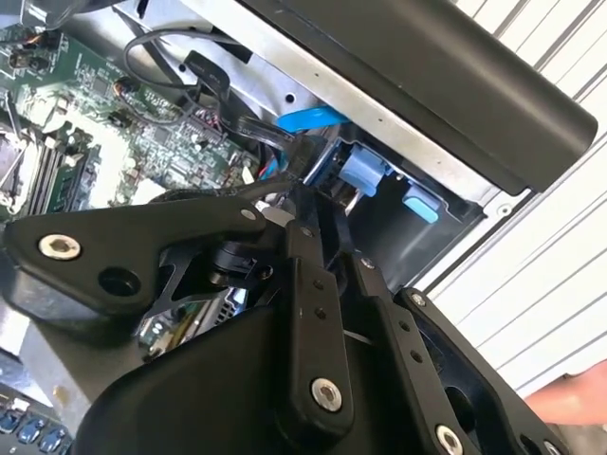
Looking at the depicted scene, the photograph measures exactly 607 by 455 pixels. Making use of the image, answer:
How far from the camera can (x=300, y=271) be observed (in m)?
0.098

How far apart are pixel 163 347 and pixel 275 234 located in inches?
13.84

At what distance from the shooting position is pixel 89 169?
1.111ft

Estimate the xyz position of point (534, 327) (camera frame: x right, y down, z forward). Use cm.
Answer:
(22.7, 9.9, 36.3)

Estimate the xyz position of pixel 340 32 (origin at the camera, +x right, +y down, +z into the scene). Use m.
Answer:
(0.013, -0.065, 0.126)

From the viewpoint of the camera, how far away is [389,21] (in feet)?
0.404

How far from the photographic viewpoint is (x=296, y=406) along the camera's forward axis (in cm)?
6.2

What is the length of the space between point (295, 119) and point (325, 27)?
0.111 feet

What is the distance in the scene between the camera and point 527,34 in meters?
0.251

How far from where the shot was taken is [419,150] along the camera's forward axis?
142 millimetres

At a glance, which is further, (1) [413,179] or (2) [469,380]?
(1) [413,179]

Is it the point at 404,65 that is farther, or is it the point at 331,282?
the point at 404,65

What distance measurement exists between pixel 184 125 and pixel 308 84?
0.656 feet

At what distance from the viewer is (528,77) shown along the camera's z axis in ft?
0.430

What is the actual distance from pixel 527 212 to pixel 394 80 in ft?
0.794

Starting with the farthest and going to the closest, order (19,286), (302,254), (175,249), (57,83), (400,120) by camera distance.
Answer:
(57,83), (400,120), (302,254), (175,249), (19,286)

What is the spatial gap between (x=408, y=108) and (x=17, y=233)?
0.398 ft

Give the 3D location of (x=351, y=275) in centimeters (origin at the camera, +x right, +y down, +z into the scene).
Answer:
(1.6, 1.6, 12.0)

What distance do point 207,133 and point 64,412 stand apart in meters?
0.267

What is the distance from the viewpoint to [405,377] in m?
0.077

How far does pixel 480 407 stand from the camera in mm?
90

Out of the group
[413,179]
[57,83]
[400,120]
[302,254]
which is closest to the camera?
[302,254]

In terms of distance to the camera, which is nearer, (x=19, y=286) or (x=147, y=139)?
(x=19, y=286)
